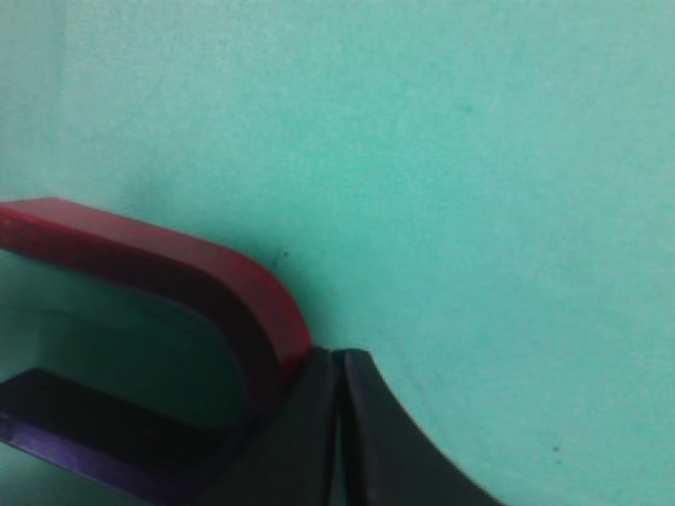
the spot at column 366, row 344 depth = 0.122 m.
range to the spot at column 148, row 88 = 0.128 m.
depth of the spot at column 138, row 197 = 0.132 m.
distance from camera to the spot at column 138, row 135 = 0.130 m.
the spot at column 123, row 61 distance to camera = 0.129 m.
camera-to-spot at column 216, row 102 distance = 0.124 m.
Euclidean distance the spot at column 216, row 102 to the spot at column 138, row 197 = 0.032 m.
